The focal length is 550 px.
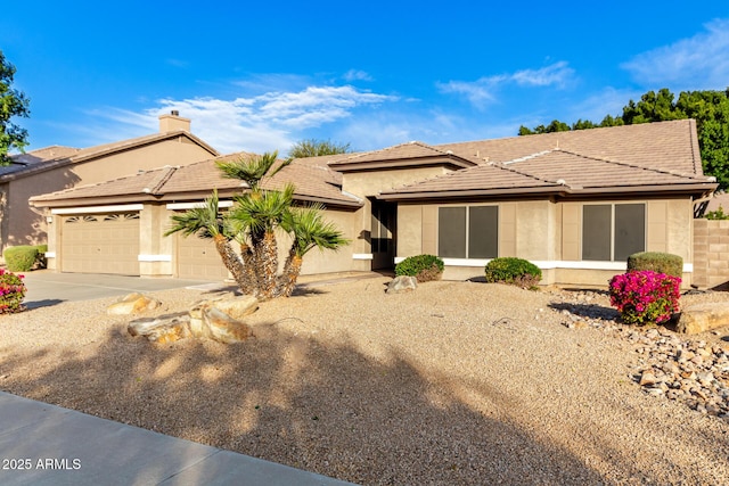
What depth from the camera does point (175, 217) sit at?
11.0 metres

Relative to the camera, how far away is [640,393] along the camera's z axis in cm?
620

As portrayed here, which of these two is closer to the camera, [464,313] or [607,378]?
[607,378]

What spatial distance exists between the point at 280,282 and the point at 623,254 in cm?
981

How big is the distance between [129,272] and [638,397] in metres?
18.2

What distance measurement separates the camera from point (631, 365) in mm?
7191

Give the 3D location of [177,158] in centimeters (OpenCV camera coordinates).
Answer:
(-1022, -460, 2995)

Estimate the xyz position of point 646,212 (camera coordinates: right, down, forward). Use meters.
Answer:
(7.73, -0.84, 15.05)

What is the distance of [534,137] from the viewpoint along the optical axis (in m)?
24.2

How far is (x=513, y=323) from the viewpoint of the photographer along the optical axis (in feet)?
30.1

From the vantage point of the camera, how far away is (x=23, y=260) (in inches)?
878

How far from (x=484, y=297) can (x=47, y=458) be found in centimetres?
885

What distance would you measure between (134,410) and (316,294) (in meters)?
7.18

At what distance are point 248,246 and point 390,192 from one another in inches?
285

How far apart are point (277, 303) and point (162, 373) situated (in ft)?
12.6

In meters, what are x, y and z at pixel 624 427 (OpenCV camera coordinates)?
(2.49, 1.77, 5.26)

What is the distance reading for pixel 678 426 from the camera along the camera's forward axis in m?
5.29

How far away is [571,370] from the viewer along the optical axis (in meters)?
6.93

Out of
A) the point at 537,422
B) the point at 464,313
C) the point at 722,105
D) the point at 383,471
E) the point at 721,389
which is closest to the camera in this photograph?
the point at 383,471

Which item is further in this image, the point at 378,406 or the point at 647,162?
the point at 647,162

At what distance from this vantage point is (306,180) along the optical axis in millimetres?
20312

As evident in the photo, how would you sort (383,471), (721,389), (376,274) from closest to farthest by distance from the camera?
(383,471) < (721,389) < (376,274)

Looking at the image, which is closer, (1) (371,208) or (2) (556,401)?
(2) (556,401)
